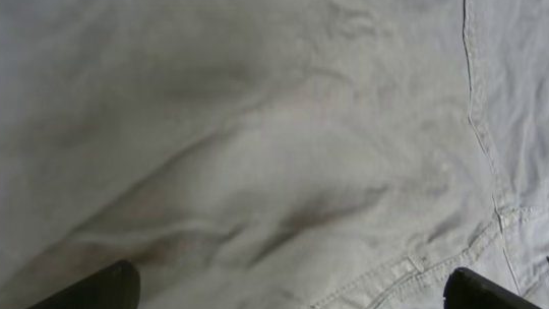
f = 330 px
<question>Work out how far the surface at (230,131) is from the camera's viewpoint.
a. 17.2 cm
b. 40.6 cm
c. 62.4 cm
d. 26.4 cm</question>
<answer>a</answer>
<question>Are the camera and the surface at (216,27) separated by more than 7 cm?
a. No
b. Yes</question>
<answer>b</answer>
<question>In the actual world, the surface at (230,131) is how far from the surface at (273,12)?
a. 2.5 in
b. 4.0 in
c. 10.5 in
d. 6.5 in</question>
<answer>a</answer>
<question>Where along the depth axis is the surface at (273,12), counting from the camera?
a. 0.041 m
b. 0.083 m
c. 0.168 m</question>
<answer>c</answer>
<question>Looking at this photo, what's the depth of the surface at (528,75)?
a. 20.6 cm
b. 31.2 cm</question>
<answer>a</answer>
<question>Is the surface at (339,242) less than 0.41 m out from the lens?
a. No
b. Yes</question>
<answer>b</answer>
